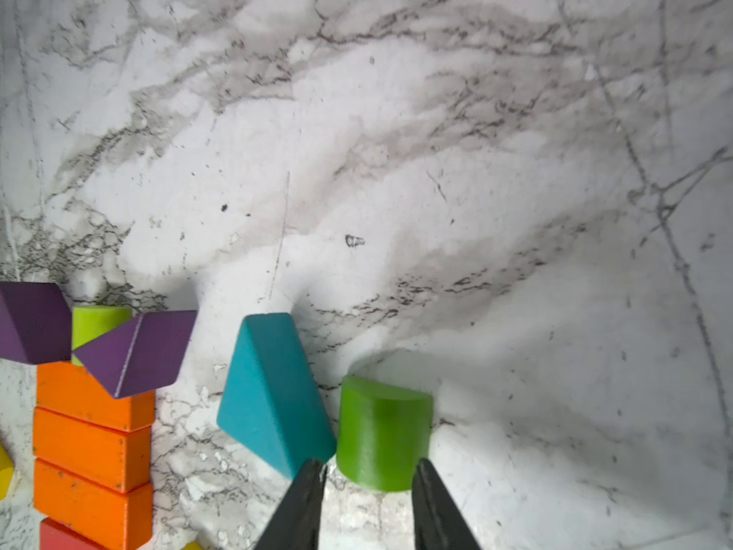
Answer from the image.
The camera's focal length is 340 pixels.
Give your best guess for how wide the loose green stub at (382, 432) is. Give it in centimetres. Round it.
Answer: 3 centimetres
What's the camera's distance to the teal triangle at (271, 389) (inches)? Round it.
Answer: 5 inches
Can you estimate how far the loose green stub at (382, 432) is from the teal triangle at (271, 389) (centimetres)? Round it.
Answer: 4 centimetres
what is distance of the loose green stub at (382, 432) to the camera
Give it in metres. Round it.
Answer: 0.11 metres
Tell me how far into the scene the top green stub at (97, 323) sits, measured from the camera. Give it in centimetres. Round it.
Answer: 18 centimetres
